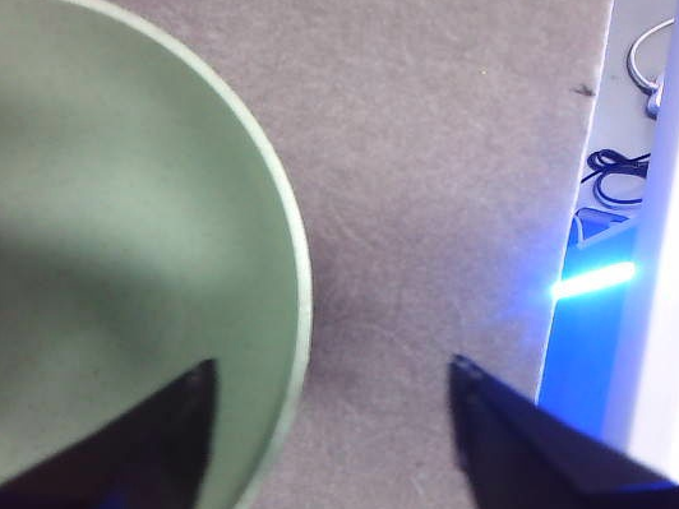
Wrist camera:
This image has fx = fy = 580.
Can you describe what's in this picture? A pale green bowl or plate sits on a brownish-grey surface between two dark gripper fingers, with a bright blue light and some cables off to the right.
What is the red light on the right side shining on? The light is blue, not red.
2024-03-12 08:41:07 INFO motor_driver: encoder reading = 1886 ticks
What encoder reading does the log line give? The log line gives an encoder reading of 1886 ticks.
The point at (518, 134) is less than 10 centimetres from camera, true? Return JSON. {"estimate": false}
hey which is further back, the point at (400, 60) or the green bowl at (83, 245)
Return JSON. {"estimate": "point at (400, 60)"}
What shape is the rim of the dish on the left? Curved, like a circle
